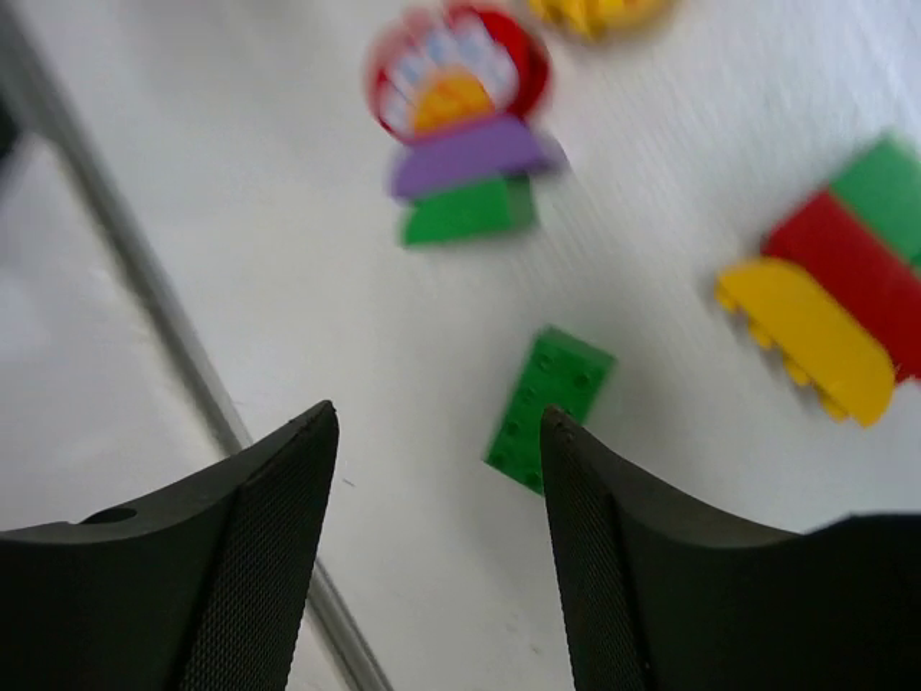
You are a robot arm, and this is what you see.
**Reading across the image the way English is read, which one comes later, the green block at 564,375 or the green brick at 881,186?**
the green brick

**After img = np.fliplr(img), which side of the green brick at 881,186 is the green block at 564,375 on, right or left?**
right

